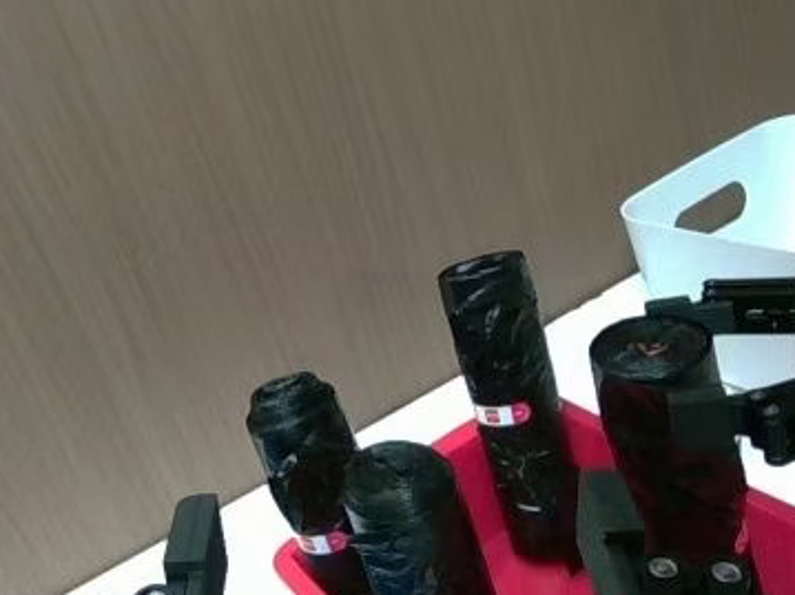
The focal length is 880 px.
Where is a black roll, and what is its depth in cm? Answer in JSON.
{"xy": [417, 545], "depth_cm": 29.3}
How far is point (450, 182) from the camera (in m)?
0.642
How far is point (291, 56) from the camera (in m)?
0.569
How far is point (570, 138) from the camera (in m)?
0.683
